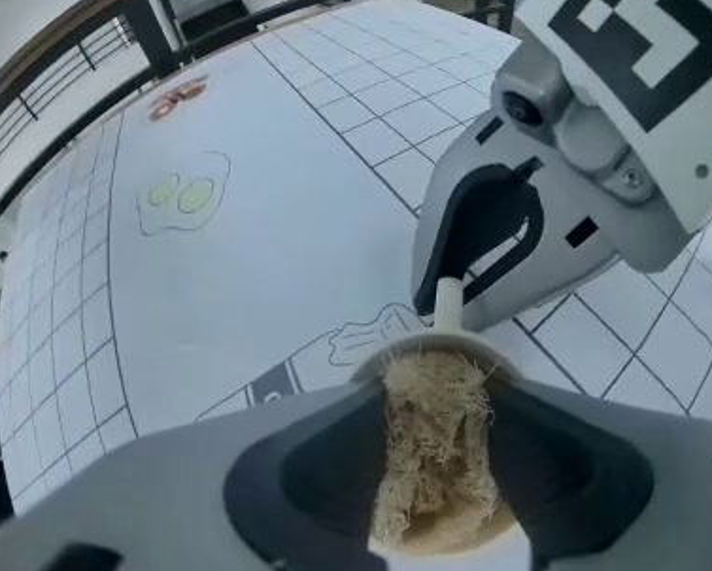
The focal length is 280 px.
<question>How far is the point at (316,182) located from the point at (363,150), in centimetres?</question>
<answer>About 6.0 cm.</answer>
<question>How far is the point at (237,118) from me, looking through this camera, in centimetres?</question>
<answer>About 35.0 cm.</answer>
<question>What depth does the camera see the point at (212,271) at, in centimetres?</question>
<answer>About 25.7 cm.</answer>
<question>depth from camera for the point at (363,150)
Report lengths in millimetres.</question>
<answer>About 275 mm.</answer>
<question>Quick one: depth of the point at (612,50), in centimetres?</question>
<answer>About 3.9 cm.</answer>
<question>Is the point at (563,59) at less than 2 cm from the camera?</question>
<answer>No.</answer>
